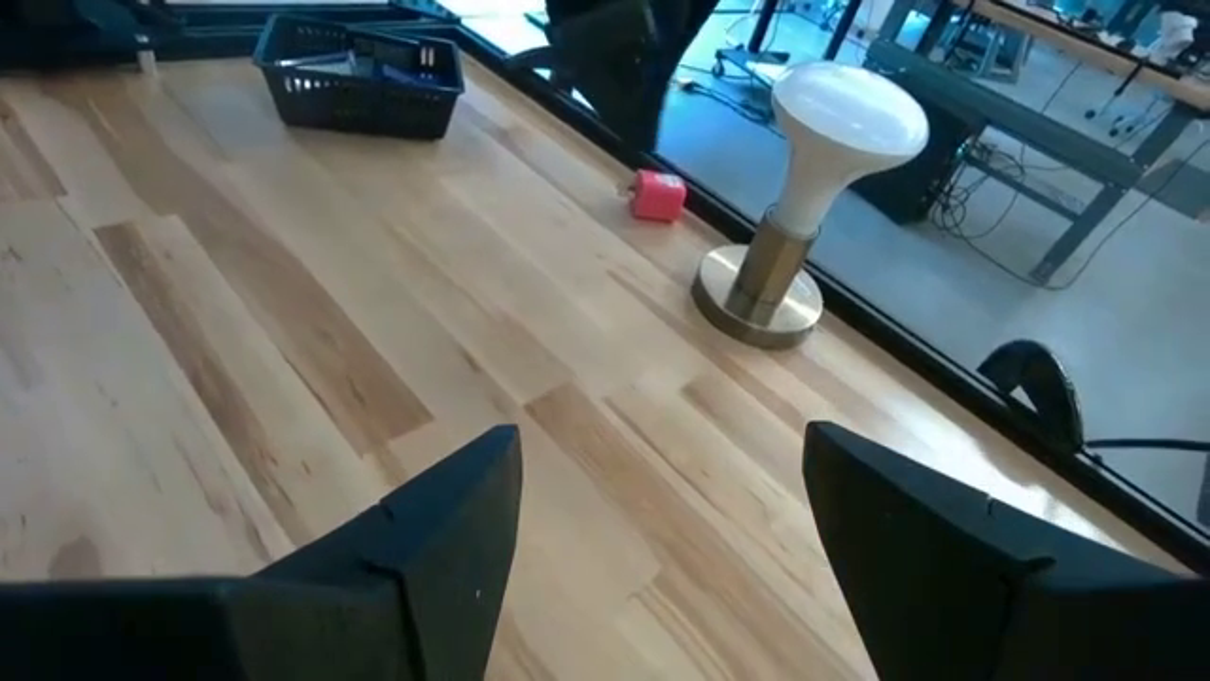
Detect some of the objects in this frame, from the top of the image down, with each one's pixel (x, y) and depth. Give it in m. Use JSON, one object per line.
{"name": "black plastic basket", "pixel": [407, 86], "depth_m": 0.496}
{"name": "white light bulb", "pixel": [842, 125], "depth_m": 0.337}
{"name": "metal lamp base", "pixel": [785, 322], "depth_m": 0.445}
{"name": "wooden workbench", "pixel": [227, 331], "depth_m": 0.337}

